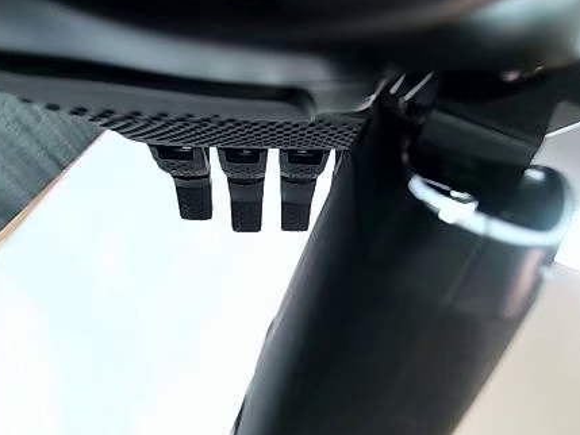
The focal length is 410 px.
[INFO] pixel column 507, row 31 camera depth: 0.05 meters
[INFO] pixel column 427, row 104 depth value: 0.06 meters
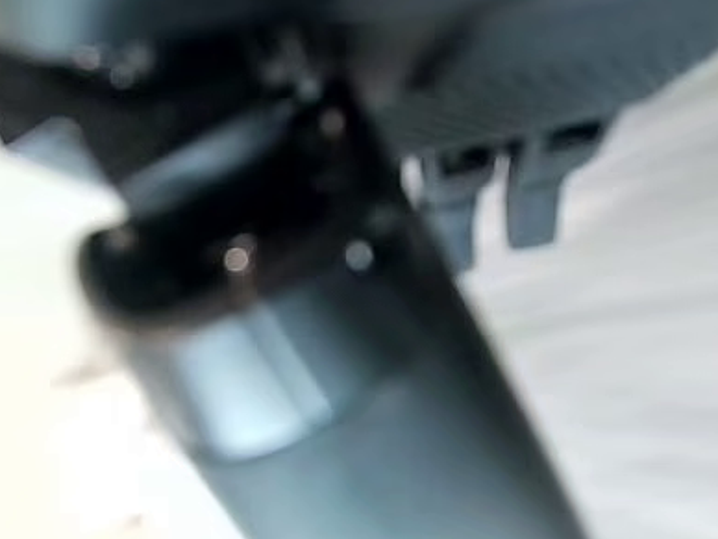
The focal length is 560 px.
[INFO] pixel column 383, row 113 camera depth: 0.10 meters
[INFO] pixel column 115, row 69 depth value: 0.07 meters
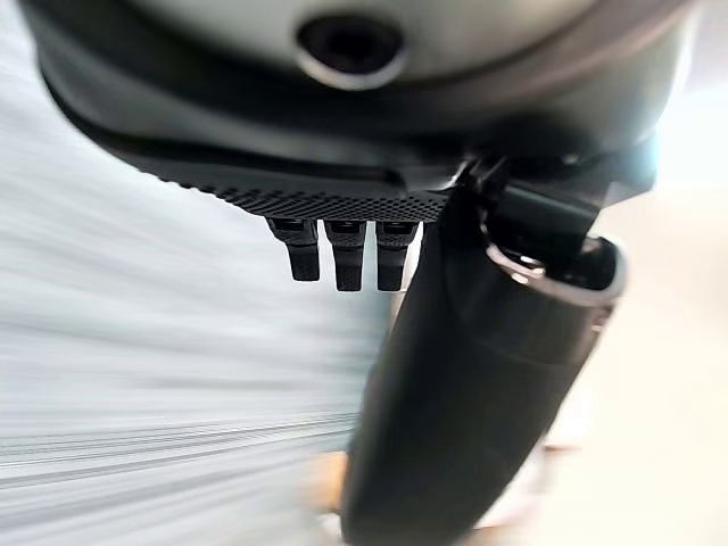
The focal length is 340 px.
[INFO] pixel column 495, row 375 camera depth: 0.06 meters
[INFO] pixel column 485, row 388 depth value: 0.06 meters
